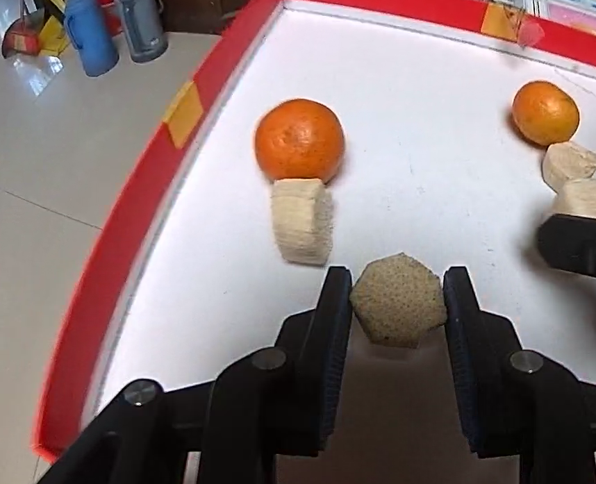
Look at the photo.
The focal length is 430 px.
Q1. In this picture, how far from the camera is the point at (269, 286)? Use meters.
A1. About 0.146 meters.

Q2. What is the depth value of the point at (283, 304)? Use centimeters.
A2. About 14.3 centimeters.

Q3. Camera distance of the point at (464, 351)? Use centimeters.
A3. About 8.2 centimeters.

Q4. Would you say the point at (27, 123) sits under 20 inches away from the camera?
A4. No.

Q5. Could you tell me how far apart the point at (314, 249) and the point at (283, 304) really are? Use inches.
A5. About 0.9 inches.

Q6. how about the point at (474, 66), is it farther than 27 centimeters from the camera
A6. No.

